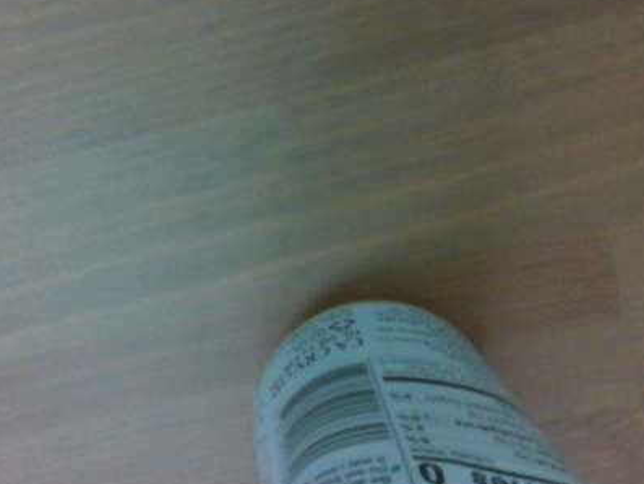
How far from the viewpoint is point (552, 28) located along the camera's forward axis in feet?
0.78

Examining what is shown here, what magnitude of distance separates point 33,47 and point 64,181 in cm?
3.4

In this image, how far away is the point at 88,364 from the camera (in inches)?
10.21

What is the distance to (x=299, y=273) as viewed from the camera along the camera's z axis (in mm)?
254

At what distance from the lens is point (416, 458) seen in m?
0.18

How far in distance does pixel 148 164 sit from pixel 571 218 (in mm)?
107

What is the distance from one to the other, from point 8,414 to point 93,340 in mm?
32

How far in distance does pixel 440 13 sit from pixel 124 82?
3.11 inches

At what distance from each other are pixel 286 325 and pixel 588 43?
0.335 ft

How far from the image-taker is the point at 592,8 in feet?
0.78

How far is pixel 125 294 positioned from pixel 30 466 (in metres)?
0.06

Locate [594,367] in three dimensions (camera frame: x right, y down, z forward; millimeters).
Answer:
(70, 32, 262)

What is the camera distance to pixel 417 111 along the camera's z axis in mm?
244

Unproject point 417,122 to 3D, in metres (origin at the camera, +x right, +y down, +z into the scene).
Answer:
(0.024, -0.030, 0.244)

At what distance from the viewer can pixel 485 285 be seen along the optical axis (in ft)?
0.84

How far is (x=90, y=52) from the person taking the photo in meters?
0.24

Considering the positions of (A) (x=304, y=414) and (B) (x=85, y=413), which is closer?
(A) (x=304, y=414)

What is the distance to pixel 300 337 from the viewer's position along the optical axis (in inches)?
9.46

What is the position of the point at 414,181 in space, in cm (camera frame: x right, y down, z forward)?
(2.3, -1.5, 24.8)

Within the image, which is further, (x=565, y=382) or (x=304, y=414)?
(x=565, y=382)
